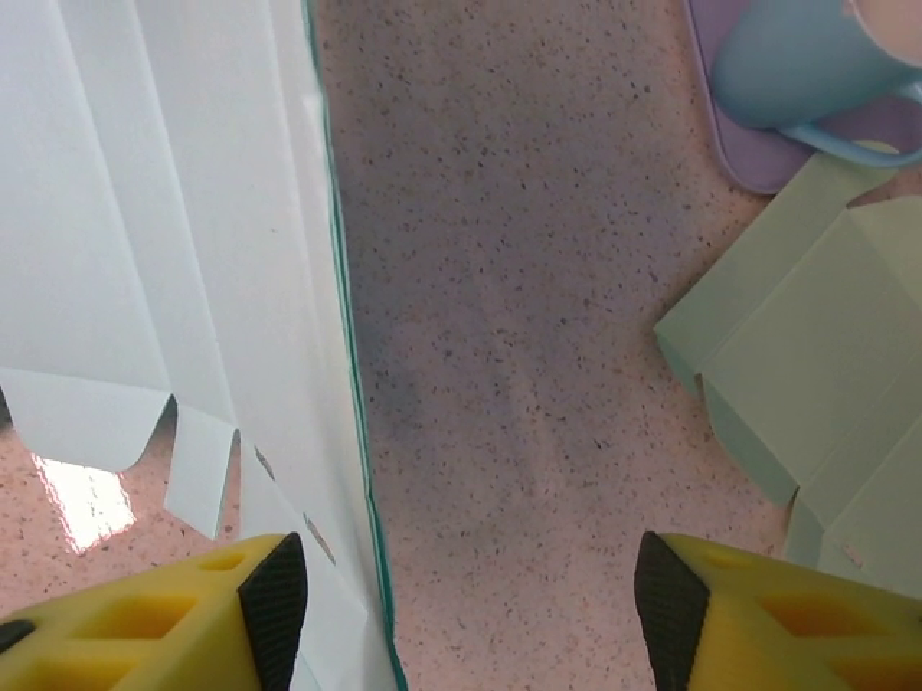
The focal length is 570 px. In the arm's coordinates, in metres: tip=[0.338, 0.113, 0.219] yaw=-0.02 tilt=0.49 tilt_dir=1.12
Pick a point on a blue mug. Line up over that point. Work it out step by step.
Blue mug: pixel (801, 61)
Spot straight below the gripper: (383, 411)
Offset right in the picture ≈ 0.191 m
Offset up in the picture ≈ 0.166 m
Picture right, in the arm's axes = (cos(yaw), sin(yaw)) = (cos(-0.02), sin(-0.02)) = (1.000, -0.020)
Picture up, in the arm's axes = (-sin(yaw), cos(yaw)) = (0.020, 1.000)
Move = offset right · picture right + offset up · picture up = 0.191 · (1.000, -0.020) + 0.166 · (0.020, 1.000) = (0.194, 0.162) m
New position = tip + move = (0.338, 0.113) + (0.194, 0.162) = (0.532, 0.275) m
Distance to move = √(0.194² + 0.162²) = 0.253 m
Lined up before moving (within 0.02 m)? 0.253 ≥ 0.02, so no
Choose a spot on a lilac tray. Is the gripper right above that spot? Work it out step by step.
Lilac tray: pixel (759, 159)
Spot straight below the gripper: (383, 411)
Offset right in the picture ≈ 0.223 m
Offset up in the picture ≈ 0.142 m
Picture right, in the arm's axes = (cos(yaw), sin(yaw)) = (cos(-0.02), sin(-0.02)) = (1.000, -0.020)
Picture up, in the arm's axes = (-sin(yaw), cos(yaw)) = (0.020, 1.000)
Move = offset right · picture right + offset up · picture up = 0.223 · (1.000, -0.020) + 0.142 · (0.020, 1.000) = (0.226, 0.138) m
New position = tip + move = (0.338, 0.113) + (0.226, 0.138) = (0.564, 0.251) m
Distance to move = √(0.226² + 0.138²) = 0.265 m
Lined up (within 0.02 m)? 0.265 ≥ 0.02, so no
